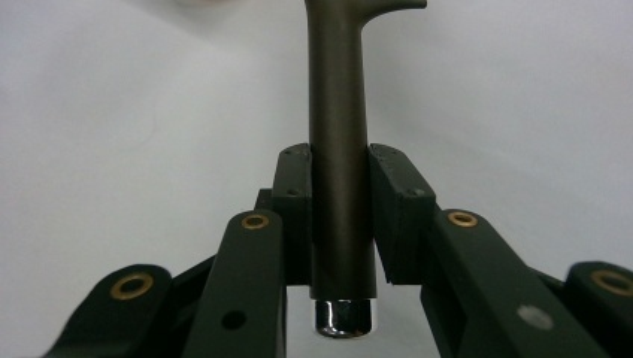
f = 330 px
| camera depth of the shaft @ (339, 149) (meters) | 0.095 |
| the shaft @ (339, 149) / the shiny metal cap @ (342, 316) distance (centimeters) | 4.6 |
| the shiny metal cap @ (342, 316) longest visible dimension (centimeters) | 1.5 |
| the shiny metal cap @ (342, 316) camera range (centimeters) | 8.6 |
